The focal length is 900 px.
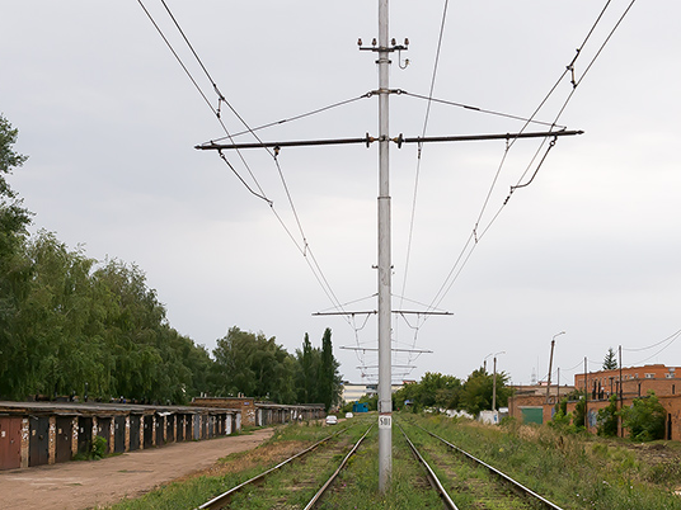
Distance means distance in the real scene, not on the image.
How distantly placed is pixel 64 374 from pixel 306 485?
40.8 metres

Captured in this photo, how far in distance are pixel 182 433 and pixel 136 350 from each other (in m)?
10.4

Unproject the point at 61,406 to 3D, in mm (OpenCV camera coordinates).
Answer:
(-12507, 6846, 40487)

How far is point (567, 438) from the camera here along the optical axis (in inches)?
1638

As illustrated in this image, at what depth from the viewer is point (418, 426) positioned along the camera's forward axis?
243 feet

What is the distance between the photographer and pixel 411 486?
67.6ft

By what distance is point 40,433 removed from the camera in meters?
37.2

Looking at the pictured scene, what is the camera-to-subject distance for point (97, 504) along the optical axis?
21394mm

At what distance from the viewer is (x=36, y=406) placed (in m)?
37.3

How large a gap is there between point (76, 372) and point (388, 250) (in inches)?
1812

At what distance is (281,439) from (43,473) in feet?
76.0

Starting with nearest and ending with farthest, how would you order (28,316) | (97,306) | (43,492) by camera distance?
(43,492)
(28,316)
(97,306)

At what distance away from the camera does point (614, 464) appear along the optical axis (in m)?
29.9

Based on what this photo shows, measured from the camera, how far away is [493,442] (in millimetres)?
41634

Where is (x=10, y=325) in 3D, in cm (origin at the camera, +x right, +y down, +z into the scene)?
(-1912, 413, 5258)

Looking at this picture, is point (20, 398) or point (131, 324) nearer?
point (20, 398)

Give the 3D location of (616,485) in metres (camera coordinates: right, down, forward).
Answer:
(6.67, 5.57, 21.32)

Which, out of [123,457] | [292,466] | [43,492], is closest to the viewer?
[43,492]

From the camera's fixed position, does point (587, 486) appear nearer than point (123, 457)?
Yes

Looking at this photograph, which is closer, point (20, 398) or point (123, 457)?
point (123, 457)

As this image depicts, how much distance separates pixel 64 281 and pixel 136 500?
4222 cm

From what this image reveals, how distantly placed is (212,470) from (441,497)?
50.9ft

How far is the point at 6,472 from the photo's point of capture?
33.0m
